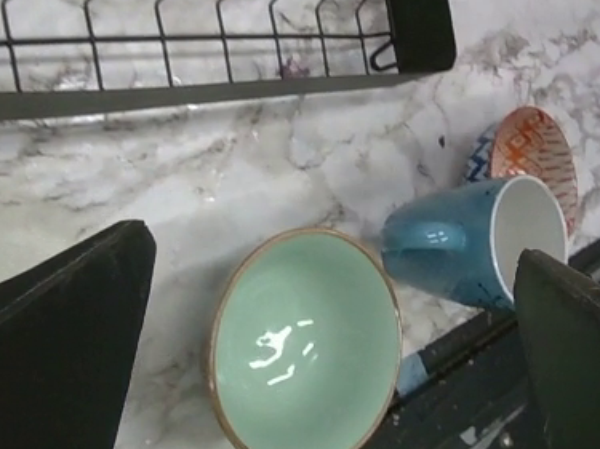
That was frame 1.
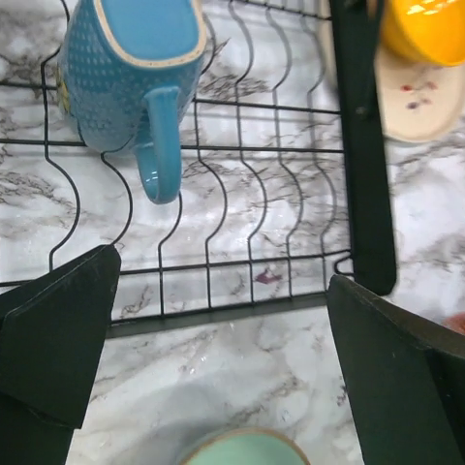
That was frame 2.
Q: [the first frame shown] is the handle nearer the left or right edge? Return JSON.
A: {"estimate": "right"}
